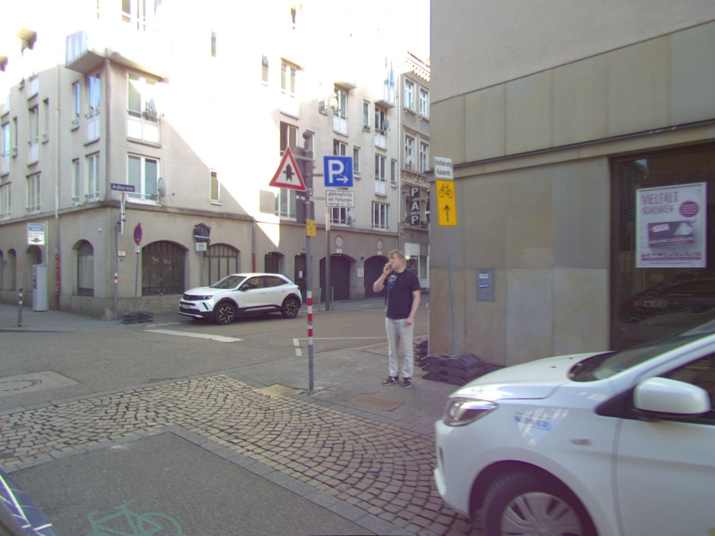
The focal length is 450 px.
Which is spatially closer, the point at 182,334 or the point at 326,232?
the point at 182,334

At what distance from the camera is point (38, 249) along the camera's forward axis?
18408mm

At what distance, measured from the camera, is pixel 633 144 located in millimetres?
4878

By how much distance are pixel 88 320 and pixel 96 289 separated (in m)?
1.01

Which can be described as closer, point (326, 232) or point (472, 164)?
point (472, 164)

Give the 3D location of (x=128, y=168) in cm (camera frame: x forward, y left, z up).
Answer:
(1461, 747, 318)

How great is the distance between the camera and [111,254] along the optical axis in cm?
1406

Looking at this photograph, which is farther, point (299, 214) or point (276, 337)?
point (299, 214)

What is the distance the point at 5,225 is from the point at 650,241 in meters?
23.7

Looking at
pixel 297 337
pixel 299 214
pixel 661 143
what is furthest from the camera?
pixel 299 214

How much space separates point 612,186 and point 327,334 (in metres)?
7.68

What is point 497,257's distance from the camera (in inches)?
236

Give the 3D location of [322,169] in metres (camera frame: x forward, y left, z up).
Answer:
(5.79, 0.45, 1.24)

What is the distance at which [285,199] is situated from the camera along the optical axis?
2011 centimetres

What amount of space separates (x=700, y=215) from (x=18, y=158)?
23339mm

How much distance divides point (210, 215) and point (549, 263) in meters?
13.7

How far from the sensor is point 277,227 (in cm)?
1925

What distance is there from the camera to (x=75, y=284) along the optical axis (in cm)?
1573

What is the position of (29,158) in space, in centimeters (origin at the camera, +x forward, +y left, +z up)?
(1812, 1327, 431)

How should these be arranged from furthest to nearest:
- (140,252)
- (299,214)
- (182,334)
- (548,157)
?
(299,214) → (140,252) → (182,334) → (548,157)

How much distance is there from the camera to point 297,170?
5.58 meters

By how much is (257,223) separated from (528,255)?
1418 cm

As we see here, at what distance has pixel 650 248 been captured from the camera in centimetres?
494
